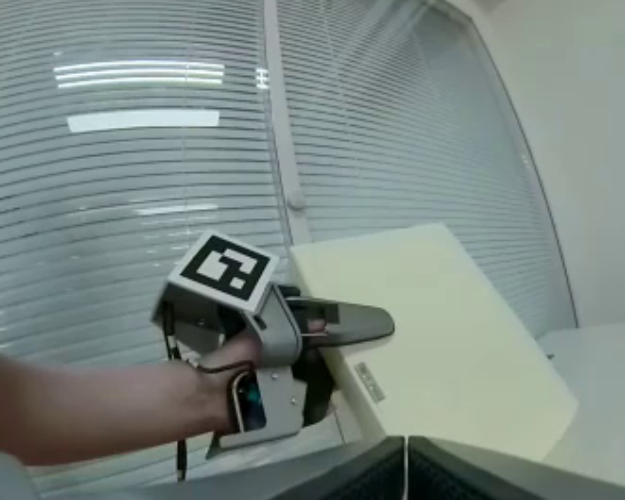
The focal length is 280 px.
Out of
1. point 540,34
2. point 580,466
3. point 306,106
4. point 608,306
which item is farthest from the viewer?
point 540,34

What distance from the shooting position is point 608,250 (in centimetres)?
75.5

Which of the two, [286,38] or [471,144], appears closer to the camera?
[286,38]

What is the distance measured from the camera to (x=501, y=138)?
94.8 centimetres

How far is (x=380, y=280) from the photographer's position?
0.915 feet

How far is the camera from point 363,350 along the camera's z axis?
23.2 centimetres

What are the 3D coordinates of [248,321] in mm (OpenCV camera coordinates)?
(-45, 47, 196)

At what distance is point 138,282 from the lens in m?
0.412

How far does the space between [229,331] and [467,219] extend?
714 mm

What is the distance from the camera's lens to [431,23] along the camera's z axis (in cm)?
99.6

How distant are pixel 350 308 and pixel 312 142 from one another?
1.483 feet

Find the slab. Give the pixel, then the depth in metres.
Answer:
(448, 334), 0.251 metres

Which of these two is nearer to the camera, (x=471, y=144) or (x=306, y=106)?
(x=306, y=106)

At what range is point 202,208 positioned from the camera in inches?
18.71

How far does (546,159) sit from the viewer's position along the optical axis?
97.1 cm

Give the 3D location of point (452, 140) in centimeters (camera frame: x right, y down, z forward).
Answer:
(41.3, -35.6, 79.7)

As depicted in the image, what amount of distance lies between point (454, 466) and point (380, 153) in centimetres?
67.8

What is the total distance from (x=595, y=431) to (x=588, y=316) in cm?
101.8
